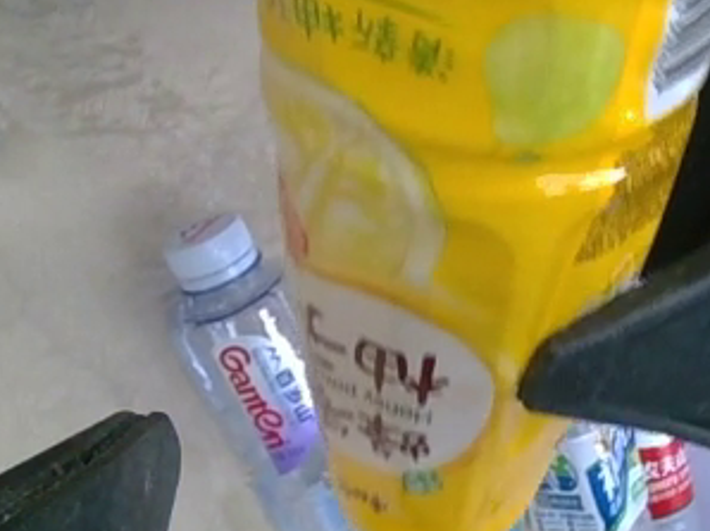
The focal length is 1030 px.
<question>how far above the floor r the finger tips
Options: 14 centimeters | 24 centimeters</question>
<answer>24 centimeters</answer>
